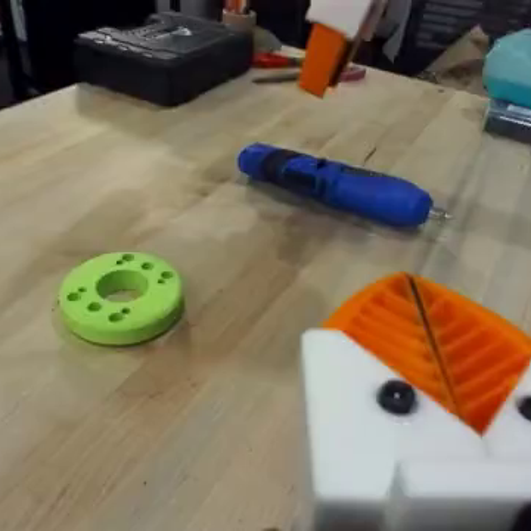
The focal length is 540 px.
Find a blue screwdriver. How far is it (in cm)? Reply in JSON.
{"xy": [365, 192], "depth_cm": 52.1}
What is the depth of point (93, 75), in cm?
74.8
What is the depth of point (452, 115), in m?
0.81
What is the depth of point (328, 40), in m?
0.38
